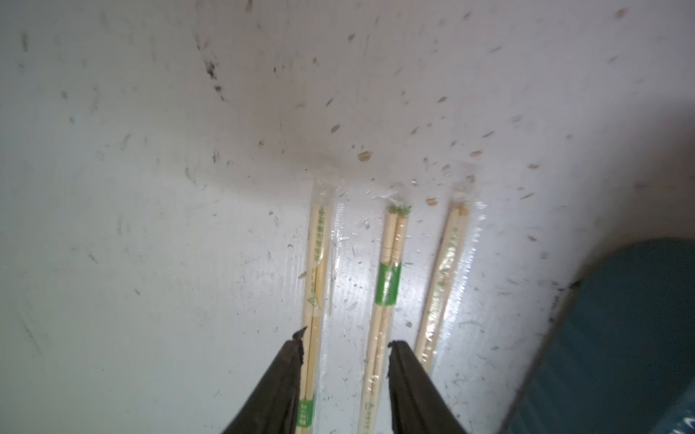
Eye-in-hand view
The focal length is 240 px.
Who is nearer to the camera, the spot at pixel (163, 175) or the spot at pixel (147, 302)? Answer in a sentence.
Between the spot at pixel (147, 302) and the spot at pixel (163, 175), the nearer to the camera turns out to be the spot at pixel (163, 175).
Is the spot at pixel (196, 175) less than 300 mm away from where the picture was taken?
yes
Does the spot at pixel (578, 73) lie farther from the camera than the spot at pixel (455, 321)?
no
